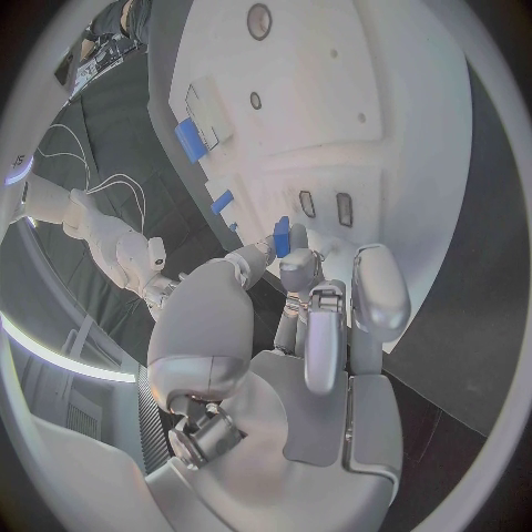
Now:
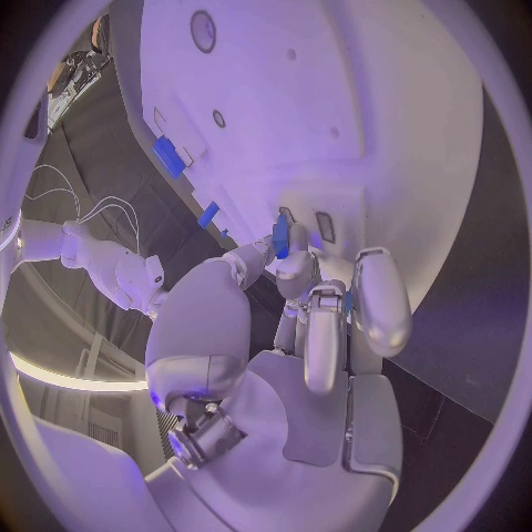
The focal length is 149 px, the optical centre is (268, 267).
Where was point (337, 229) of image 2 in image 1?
[355, 211]
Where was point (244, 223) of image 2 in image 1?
[256, 216]
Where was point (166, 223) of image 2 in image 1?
[171, 217]
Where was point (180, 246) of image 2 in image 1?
[182, 243]
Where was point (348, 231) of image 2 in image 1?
[366, 212]
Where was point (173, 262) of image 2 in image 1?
[174, 257]
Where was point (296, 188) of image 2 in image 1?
[320, 171]
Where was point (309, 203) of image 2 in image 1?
[331, 184]
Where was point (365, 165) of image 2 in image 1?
[383, 150]
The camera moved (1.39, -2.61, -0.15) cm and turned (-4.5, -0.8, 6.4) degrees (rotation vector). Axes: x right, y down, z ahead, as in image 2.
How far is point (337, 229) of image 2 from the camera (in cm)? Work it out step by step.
Same point in image 1: (355, 211)
Lens distortion: too large to triangulate
Estimated depth ≈ 9.2 cm
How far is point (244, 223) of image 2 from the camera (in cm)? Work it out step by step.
Same point in image 1: (256, 216)
Lens distortion: too large to triangulate
Estimated depth ≈ 23.0 cm
